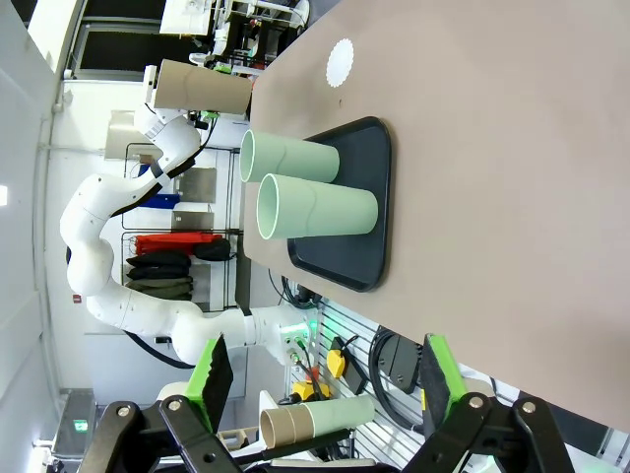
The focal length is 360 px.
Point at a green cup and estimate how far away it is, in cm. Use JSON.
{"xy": [296, 207], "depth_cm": 44.1}
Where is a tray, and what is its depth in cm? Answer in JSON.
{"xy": [348, 260], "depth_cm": 58.3}
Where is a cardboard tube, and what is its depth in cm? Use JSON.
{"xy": [187, 86], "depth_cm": 51.3}
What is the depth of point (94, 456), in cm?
7.3
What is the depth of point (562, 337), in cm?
25.8
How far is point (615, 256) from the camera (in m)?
0.22
